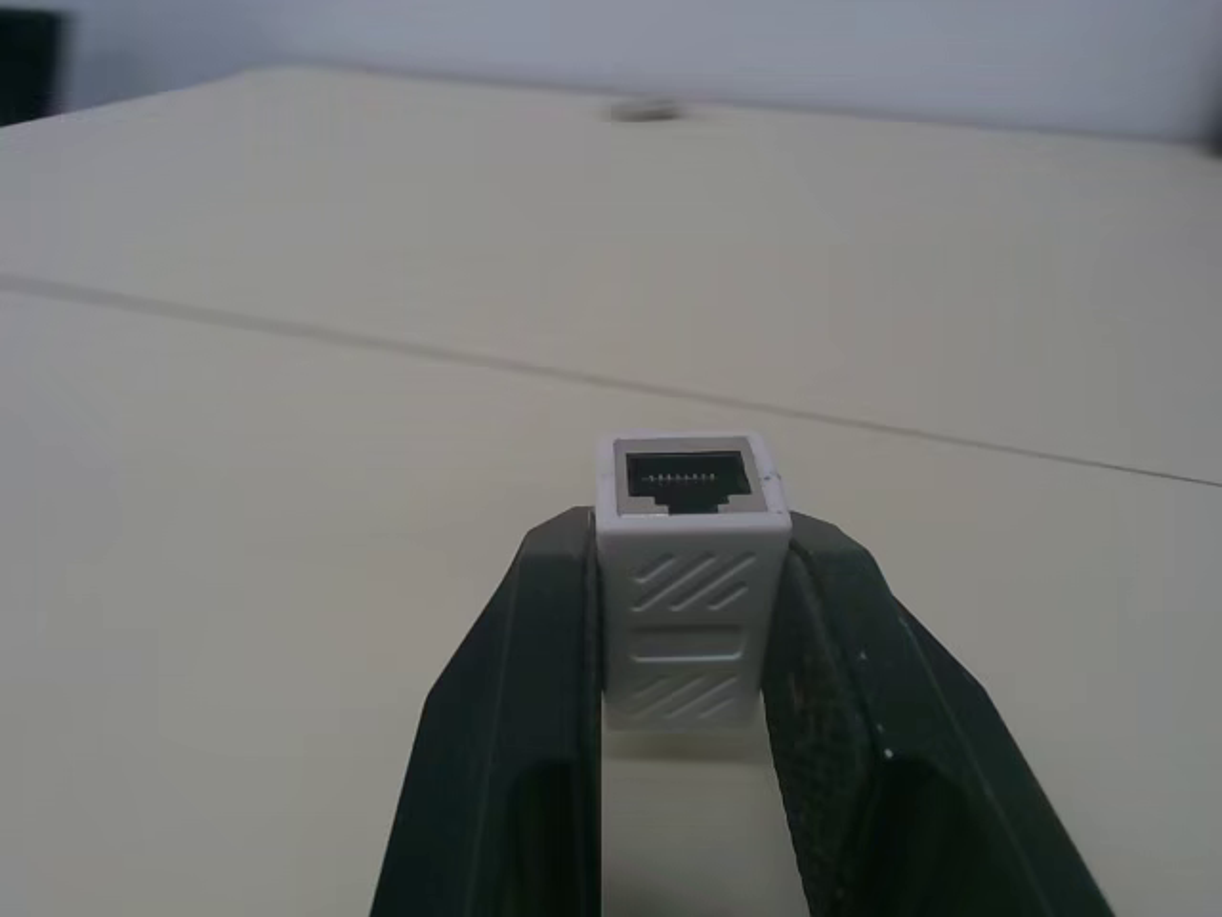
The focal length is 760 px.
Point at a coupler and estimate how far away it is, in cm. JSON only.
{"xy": [692, 556], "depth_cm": 7.9}
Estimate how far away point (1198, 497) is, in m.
0.168
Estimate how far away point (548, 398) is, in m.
0.194
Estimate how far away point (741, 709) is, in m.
0.092
